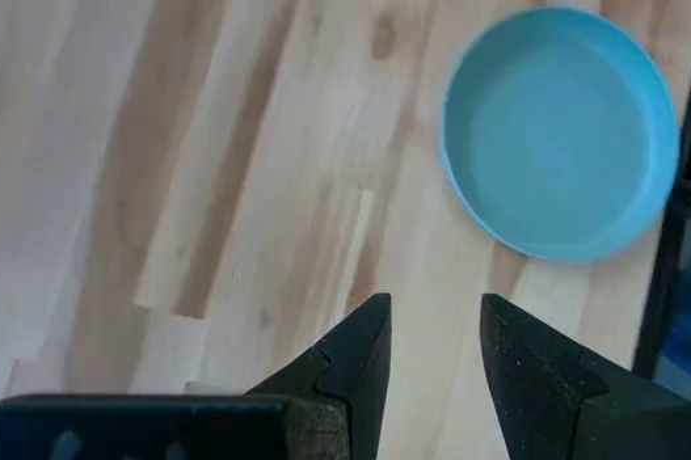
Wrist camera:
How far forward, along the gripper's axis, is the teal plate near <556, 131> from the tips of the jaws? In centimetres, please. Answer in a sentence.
Measured along the approach axis, the fingertips are short of the teal plate near <556, 131> by 23.7 centimetres.

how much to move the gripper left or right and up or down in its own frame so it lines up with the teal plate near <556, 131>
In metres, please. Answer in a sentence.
To center the teal plate near <556, 131> on the tool axis, the gripper moves 0.106 metres to the right and 0.023 metres up.

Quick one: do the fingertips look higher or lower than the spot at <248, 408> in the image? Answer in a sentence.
In the image, the fingertips appear higher than the spot at <248, 408>.

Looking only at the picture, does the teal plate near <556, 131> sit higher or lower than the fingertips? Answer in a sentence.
In the picture, the teal plate near <556, 131> appears higher than the fingertips.

